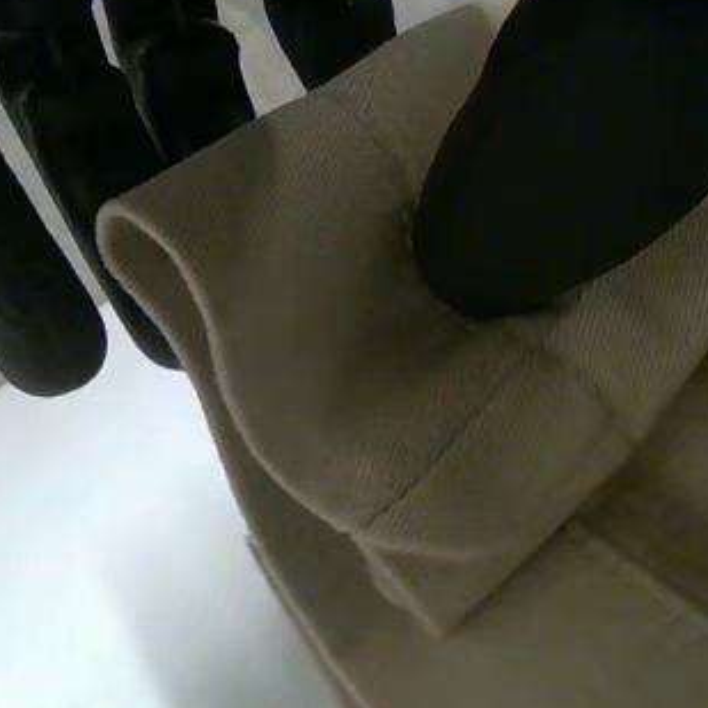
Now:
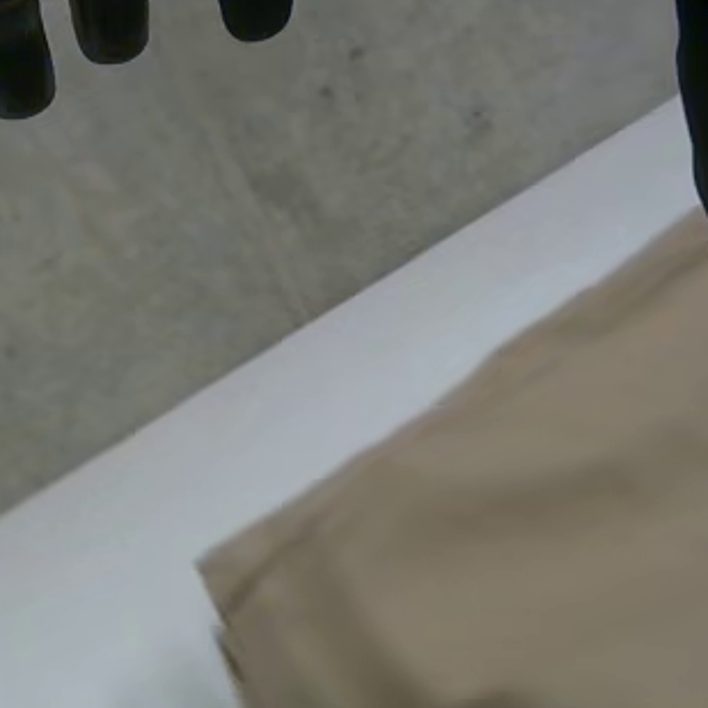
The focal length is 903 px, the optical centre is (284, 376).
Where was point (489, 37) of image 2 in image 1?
out of view
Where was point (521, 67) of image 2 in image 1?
out of view
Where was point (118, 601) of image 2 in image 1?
[97, 519]
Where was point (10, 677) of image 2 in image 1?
out of view
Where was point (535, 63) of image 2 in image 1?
out of view
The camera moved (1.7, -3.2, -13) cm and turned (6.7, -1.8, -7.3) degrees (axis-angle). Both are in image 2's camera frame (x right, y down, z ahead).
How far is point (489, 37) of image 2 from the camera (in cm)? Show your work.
In image 1: out of view, so can't triangulate
Depth by eye ≈ 74.3 cm
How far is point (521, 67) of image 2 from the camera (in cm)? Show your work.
In image 1: out of view, so can't triangulate
Depth by eye ≈ 75.8 cm
